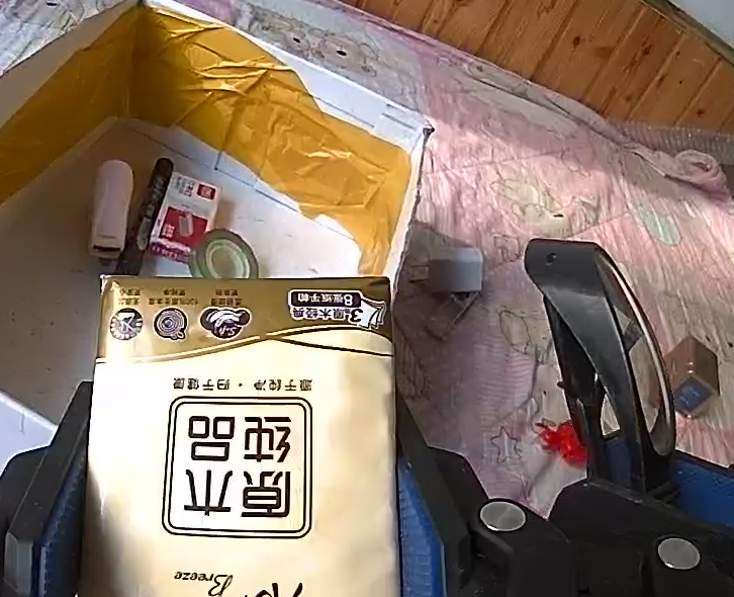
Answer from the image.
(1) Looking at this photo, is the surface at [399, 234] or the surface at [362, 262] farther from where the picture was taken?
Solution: the surface at [362, 262]
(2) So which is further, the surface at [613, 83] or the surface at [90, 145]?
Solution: the surface at [613, 83]
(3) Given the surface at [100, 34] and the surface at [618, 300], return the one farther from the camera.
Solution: the surface at [100, 34]
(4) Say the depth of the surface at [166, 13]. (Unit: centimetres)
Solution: 38.0 cm
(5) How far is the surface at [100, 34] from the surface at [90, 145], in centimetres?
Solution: 9.3 cm
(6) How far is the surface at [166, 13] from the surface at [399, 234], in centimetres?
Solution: 22.9 cm
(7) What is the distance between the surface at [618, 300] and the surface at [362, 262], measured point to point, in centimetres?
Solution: 32.1 cm
